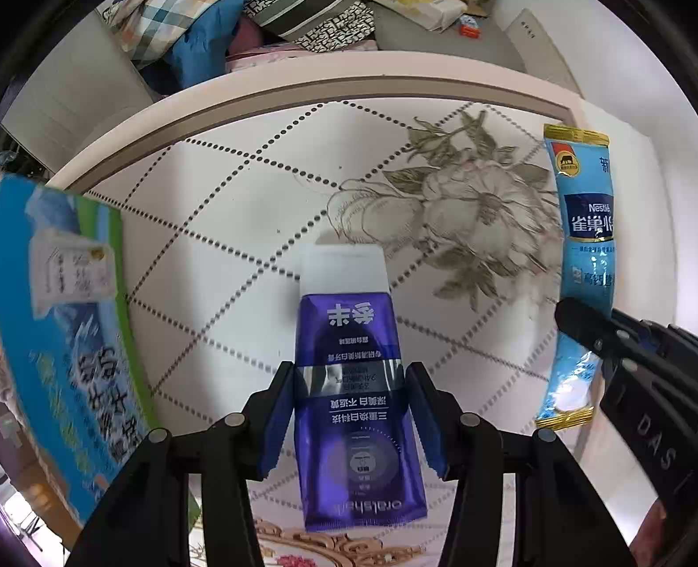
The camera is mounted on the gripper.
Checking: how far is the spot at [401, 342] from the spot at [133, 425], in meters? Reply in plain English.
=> The distance of the spot at [401, 342] from the spot at [133, 425] is about 0.175 m.
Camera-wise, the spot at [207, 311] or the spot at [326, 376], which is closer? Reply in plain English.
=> Looking at the spot at [207, 311] and the spot at [326, 376], what sits nearer the lens is the spot at [326, 376].
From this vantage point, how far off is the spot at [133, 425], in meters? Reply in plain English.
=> Seen from the camera, the spot at [133, 425] lies at a depth of 0.111 m.
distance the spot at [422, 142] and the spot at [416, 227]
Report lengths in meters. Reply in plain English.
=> The distance of the spot at [422, 142] from the spot at [416, 227] is about 0.052 m.
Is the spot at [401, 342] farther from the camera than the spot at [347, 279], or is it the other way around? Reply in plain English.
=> Of the pair the spot at [401, 342] and the spot at [347, 279], the one farther out is the spot at [401, 342].
